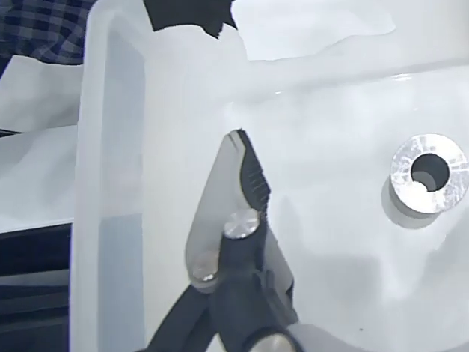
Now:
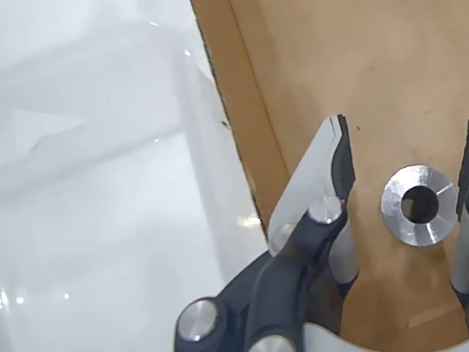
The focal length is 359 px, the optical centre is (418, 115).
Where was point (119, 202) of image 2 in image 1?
[356, 125]
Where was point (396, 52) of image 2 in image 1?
out of view
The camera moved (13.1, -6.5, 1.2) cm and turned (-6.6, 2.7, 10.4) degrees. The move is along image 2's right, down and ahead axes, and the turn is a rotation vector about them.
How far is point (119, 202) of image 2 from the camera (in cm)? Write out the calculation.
In image 1: (356, 125)
Lens distortion: too large to triangulate
Depth ≈ 21.2 cm
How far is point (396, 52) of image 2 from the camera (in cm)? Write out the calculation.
In image 1: out of view, so can't triangulate
Depth ≈ 24.1 cm
